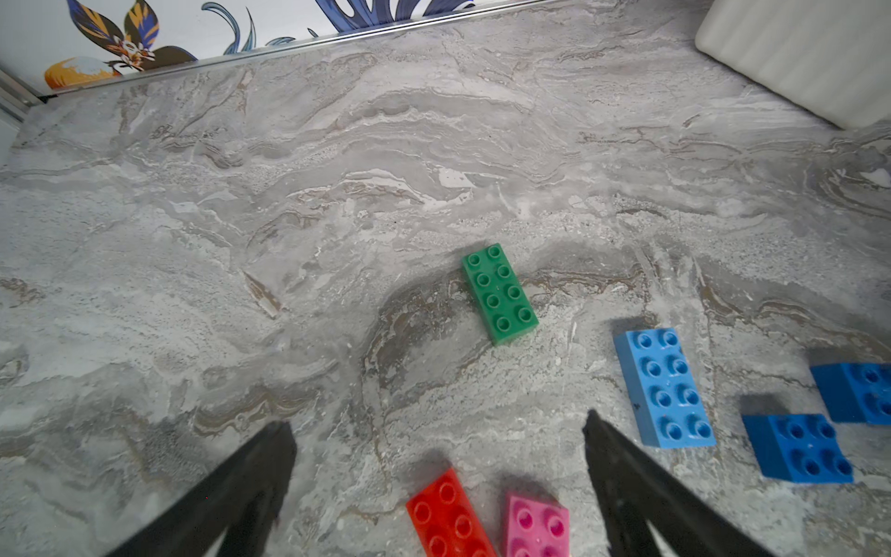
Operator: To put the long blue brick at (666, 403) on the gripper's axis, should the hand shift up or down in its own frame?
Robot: down
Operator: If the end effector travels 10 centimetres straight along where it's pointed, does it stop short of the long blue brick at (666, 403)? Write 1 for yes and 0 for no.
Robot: 0
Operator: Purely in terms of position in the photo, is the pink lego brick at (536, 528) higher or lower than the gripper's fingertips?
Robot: lower
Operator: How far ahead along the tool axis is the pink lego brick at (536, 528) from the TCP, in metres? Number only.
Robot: 0.026
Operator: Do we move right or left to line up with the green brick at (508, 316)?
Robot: right
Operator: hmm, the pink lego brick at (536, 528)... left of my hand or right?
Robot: right
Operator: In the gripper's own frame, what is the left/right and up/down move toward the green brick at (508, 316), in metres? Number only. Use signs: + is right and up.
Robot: 0.048, -0.039
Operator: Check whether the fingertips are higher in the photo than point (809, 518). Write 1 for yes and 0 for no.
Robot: 1
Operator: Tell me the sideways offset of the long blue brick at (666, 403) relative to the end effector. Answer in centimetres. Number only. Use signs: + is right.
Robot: 13.6
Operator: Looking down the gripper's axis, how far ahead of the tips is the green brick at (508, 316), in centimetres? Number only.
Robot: 11.3
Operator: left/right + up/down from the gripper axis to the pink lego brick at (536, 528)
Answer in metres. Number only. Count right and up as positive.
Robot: 0.052, -0.105
